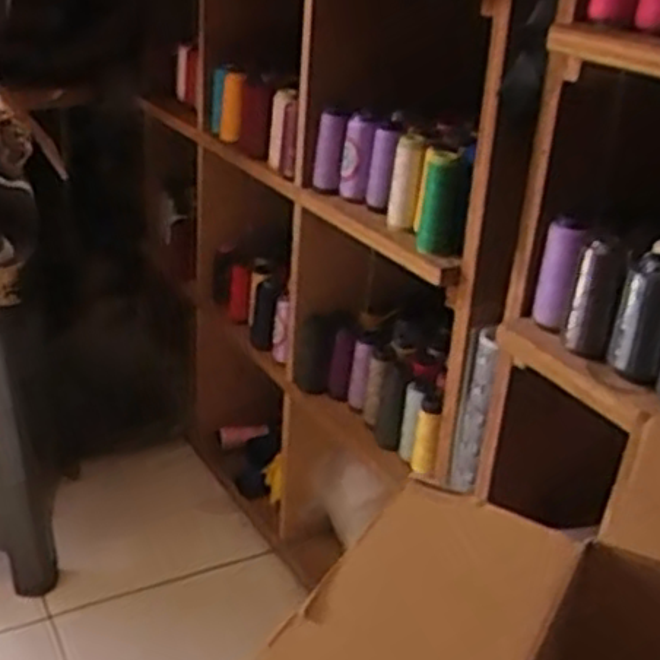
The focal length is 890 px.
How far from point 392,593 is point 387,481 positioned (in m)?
0.736

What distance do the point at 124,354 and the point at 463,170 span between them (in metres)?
1.047

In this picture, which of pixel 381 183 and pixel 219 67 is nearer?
pixel 381 183

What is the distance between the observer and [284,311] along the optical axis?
1.347 metres

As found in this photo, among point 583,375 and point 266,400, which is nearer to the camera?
point 583,375

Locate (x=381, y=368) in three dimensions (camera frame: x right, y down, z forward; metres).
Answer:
(0.070, 0.052, 1.221)

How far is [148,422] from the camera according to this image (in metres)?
1.780

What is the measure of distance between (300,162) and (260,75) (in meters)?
0.197

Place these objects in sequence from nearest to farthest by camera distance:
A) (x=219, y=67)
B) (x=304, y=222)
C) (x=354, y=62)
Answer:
(x=354, y=62) → (x=304, y=222) → (x=219, y=67)

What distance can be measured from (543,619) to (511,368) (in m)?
0.462

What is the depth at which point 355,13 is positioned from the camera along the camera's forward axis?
1063mm

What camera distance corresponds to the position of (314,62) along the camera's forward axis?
3.693 feet

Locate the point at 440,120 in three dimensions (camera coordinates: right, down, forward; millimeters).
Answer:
(135, -257, 1092)

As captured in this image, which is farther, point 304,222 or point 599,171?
point 304,222

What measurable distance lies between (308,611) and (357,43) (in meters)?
0.789

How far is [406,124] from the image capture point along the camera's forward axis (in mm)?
1117

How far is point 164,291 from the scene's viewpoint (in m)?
1.824

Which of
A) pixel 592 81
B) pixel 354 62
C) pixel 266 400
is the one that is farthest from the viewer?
pixel 266 400

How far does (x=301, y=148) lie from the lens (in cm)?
120.6

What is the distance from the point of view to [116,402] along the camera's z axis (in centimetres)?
180.9

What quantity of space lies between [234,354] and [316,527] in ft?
1.399

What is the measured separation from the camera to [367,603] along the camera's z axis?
0.474 m

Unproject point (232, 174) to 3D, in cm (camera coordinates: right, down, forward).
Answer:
(-15.5, -24.8, 141.0)
